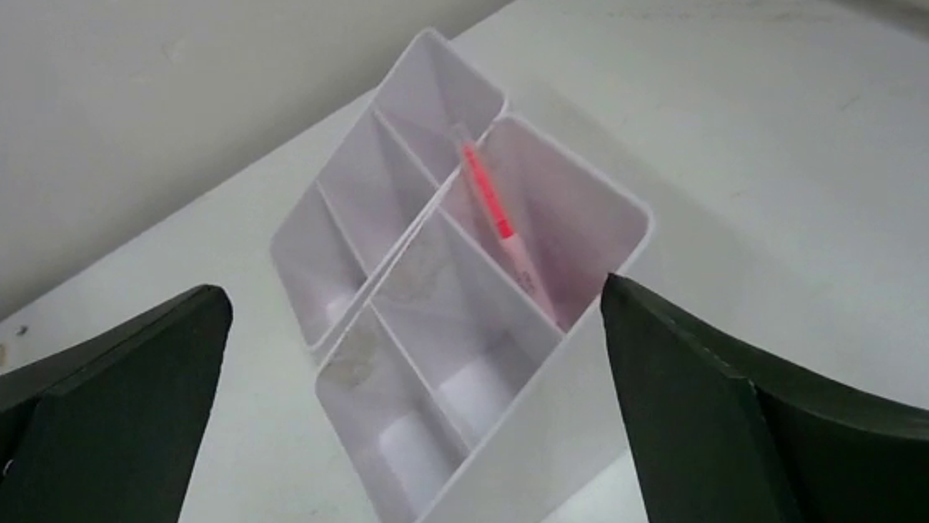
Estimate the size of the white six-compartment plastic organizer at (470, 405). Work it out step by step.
Physical size ≈ 21.7 cm
Edges: (304, 196), (616, 455)
Apparent size = √((616 − 304)² + (455 − 196)²) = 405 px
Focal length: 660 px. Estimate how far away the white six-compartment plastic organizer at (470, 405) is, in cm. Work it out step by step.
Depth = focal length × physical size ÷ apparent size = 660 × 21.7 ÷ 405 = 35.4 cm
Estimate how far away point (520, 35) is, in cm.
55.9
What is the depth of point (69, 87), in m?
0.509
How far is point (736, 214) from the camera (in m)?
0.366
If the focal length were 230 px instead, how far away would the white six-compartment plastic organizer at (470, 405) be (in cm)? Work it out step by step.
Depth = focal length × physical size ÷ apparent size = 230 × 21.7 ÷ 405 = 12.3 cm
